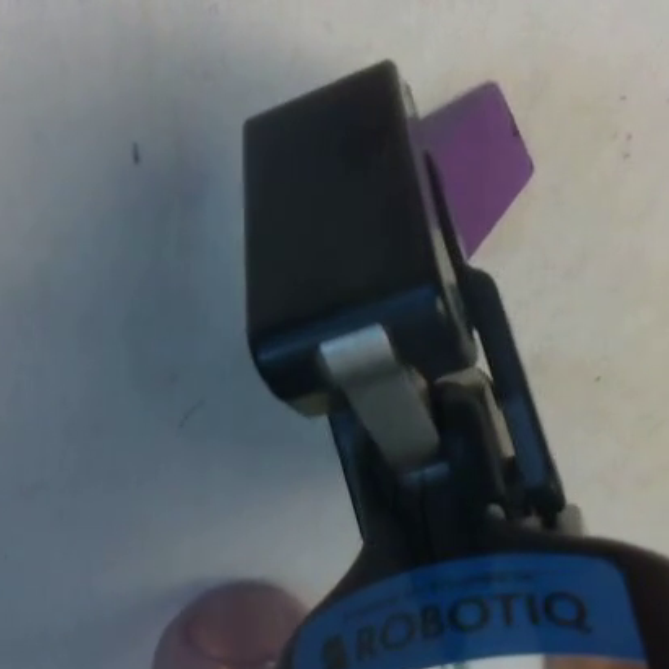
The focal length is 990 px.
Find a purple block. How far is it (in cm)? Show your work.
Pixel: (471, 137)
Endpoints: (453, 101), (502, 215)
Apparent span = sqrt((502 - 453)^2 + (215 - 101)^2) = 124 px
Actual span: about 3.3 cm
Distance from the camera = focal length * actual span / apparent span = 990 * 3.3 / 124 = 26.3 cm
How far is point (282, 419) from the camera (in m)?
0.311
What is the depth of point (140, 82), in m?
0.242
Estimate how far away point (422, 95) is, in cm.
24.9
